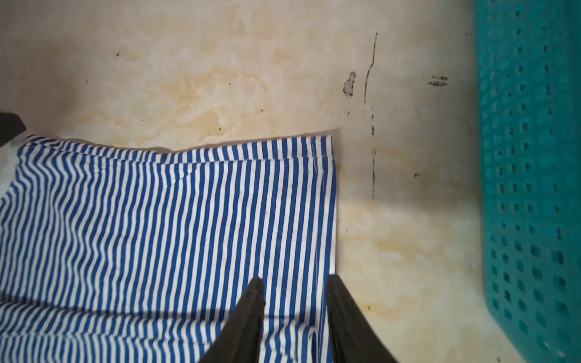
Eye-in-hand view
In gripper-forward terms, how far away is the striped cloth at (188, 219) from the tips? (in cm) The forward offset of the striped cloth at (188, 219) from the gripper's fingertips along the gripper's pointing direction is 10 cm.
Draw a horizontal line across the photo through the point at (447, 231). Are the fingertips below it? Yes.
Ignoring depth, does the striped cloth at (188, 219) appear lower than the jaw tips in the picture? No.
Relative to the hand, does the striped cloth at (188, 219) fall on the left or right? Measured against the claw, the striped cloth at (188, 219) lies left.
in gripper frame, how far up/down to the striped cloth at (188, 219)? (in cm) The TCP, moving up or down in the gripper's frame to center on the striped cloth at (188, 219), needs to go 4 cm down.
